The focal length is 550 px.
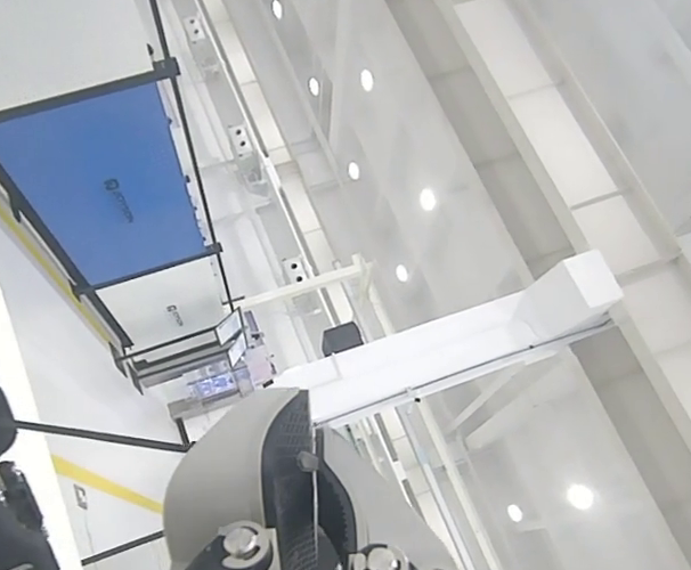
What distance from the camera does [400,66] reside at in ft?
14.745

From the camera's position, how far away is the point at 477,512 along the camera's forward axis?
14.452 ft

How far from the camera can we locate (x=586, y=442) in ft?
10.353

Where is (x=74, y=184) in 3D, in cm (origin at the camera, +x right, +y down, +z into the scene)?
(-147.6, -53.5, 295.5)

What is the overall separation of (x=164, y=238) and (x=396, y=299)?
7.543 feet

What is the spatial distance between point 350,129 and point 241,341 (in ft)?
7.103

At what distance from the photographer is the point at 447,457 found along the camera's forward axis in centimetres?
458.5

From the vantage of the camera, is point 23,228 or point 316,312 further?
point 316,312

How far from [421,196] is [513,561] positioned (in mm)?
3080

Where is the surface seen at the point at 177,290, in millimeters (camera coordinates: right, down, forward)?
(-1332, 42, 4151)

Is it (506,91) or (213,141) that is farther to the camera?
(213,141)

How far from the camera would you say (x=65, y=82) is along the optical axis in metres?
2.497

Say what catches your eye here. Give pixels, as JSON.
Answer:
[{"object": "zip tie", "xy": [314, 495]}, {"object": "strap", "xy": [92, 437]}]

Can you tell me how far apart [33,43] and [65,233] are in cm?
119.7

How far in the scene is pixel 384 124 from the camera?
4.713 meters

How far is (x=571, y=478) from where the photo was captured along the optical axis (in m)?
3.308

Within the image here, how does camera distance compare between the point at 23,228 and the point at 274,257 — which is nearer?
the point at 23,228

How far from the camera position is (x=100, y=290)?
3773mm
